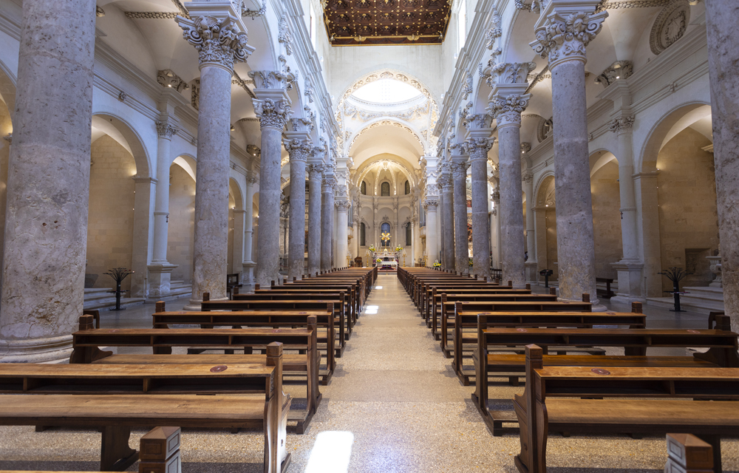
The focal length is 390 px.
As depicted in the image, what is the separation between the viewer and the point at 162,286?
38.9ft

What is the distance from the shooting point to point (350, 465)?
97.7 inches

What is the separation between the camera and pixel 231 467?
2.41 metres

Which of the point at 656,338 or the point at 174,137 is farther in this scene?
the point at 174,137

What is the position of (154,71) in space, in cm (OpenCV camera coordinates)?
(-658, -506, 1193)

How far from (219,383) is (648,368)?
2.46 m

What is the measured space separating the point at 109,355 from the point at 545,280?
52.4 ft

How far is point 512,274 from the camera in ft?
32.4

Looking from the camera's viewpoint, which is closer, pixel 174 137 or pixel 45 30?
pixel 45 30

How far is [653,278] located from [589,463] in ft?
34.8

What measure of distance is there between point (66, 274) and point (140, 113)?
9370 millimetres

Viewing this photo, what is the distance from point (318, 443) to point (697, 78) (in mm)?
11431

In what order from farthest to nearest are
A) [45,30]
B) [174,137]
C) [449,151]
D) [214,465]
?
1. [449,151]
2. [174,137]
3. [45,30]
4. [214,465]

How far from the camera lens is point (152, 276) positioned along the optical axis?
11.7 meters

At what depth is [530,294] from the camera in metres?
6.15

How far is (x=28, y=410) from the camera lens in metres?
1.83

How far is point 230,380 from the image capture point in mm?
2297

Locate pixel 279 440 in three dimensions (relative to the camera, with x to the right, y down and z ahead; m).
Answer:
(-0.51, 1.15, 2.19)

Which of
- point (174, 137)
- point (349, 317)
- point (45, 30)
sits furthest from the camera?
point (174, 137)

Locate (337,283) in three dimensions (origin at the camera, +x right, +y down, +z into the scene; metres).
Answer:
(-0.77, 1.12, 9.29)

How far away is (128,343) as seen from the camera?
3.23 m

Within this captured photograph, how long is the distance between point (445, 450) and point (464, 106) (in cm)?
1369
